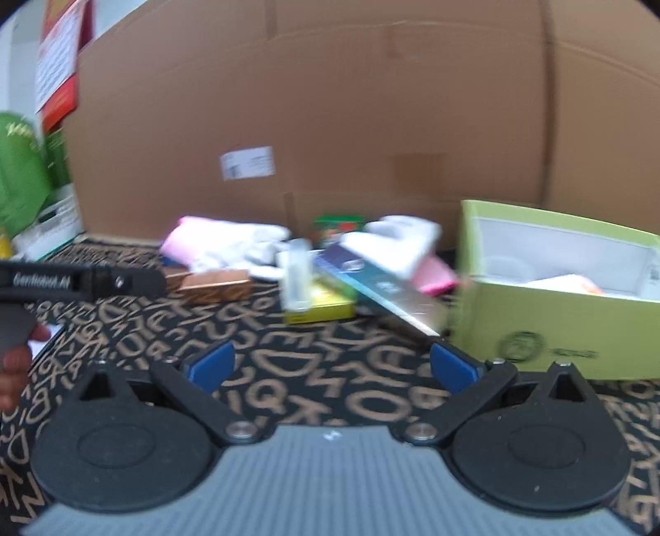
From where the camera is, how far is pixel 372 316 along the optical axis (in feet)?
0.959

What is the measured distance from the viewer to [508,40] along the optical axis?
226mm

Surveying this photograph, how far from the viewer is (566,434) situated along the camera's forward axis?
0.140ft

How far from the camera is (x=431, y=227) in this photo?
32.5 centimetres

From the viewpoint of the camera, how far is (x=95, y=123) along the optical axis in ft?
1.487

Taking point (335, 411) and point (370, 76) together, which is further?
point (370, 76)

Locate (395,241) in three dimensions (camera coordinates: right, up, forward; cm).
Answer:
(6.8, 2.8, 32.8)

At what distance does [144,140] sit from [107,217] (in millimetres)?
247

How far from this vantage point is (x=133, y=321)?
0.961ft

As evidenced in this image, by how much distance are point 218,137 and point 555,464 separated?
462 millimetres

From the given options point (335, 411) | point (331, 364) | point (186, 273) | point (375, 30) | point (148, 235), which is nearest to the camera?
point (335, 411)

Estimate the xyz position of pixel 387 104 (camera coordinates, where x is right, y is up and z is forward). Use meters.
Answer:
(0.063, 0.185, 0.310)

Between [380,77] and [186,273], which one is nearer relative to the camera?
[380,77]

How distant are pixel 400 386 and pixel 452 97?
299 mm

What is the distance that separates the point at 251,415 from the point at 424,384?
13.0 cm

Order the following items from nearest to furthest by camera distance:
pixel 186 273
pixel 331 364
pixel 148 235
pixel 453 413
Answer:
pixel 453 413 → pixel 331 364 → pixel 186 273 → pixel 148 235

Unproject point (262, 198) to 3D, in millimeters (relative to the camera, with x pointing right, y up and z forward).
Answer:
(-97, 96, 413)

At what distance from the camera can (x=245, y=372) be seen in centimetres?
23.3

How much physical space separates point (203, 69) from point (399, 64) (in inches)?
10.60

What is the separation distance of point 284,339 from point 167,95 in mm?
412

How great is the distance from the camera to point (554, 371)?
0.072 m

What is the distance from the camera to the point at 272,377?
0.744 feet

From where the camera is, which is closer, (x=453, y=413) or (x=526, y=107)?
(x=453, y=413)
